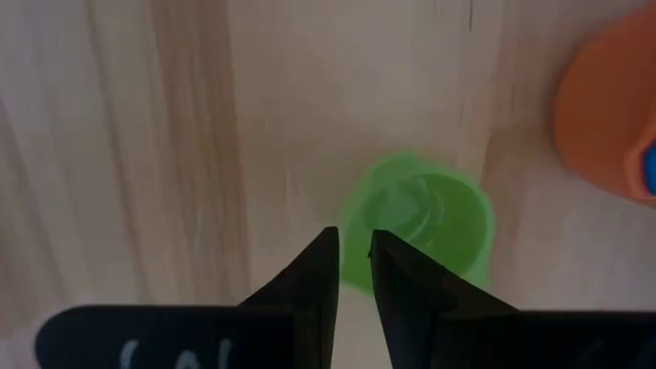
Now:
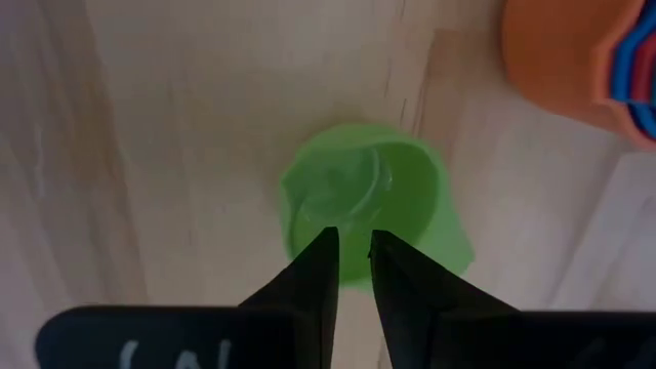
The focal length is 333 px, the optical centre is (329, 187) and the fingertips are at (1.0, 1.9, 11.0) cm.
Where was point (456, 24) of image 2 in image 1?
[509, 122]
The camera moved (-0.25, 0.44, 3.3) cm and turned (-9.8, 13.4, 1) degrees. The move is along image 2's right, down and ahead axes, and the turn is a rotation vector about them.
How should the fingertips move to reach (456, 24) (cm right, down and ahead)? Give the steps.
Match in image 1: (509, 122)
Lens distortion: small
Corrected for the turn = (509, 122) rotated by (9.8, -13.4, -1) degrees = (422, 67)
Shift in y = 67 - 24 = 43 px
Pixels from centre = 67 - 187 = -120 px
Depth = (focal length * move down - pixels from centre * move ahead) / shift = (333 * 0.44 - (-120) * 3.3) / 43 = (146.52 - (-396)) / 43 = 542.52 / 43 = 12.6 cm
Right of the camera = (x - centre x) * depth / focal length = (456 - 329) * 12.6 / 333 = 4.8 cm
Down from the camera = (y - centre y) * depth / focal length = (24 - 187) * 12.6 / 333 = -6.2 cm
Offset = (right, down, depth) - fingertips = (4.8, -6.2, 12.6) - (1.0, 1.9, 11.0) = (3.8, -8.1, 1.6) cm
Would the fingertips close on that exact spot? no
